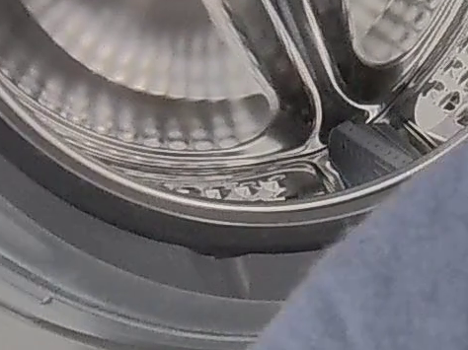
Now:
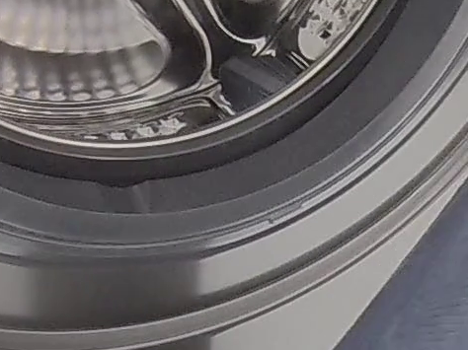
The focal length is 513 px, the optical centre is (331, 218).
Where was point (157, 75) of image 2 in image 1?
[260, 132]
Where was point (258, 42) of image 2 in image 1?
[372, 109]
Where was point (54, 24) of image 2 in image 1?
[158, 65]
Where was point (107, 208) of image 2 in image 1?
[199, 285]
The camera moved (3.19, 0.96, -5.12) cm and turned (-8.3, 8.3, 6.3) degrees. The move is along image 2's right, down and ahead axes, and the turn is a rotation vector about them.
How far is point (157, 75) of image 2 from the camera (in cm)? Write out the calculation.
In image 1: (260, 132)
Lens distortion: too large to triangulate
Depth ≈ 49.4 cm
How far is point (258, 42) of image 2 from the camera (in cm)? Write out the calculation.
In image 1: (372, 109)
Lens distortion: too large to triangulate
Depth ≈ 53.0 cm
